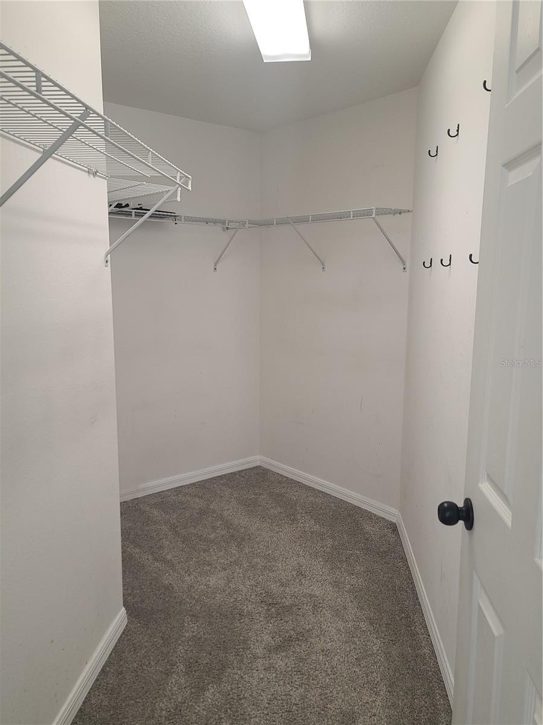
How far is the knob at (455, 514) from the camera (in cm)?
111.5
